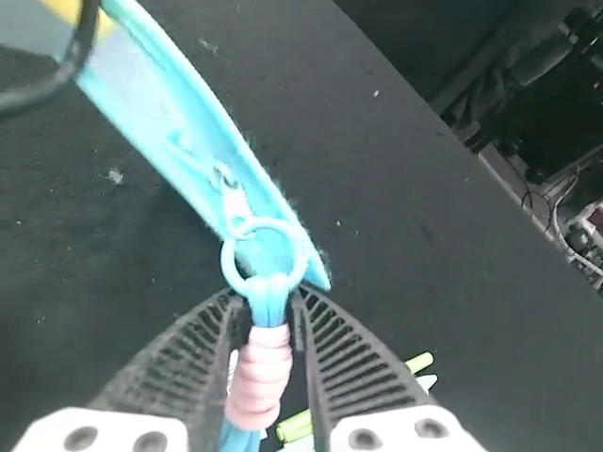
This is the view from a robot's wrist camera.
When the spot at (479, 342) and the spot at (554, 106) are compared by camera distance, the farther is the spot at (554, 106).
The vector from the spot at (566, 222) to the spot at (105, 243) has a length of 128.5cm.
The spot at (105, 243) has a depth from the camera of 30.6cm.
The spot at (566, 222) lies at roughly 121.9cm from the camera.
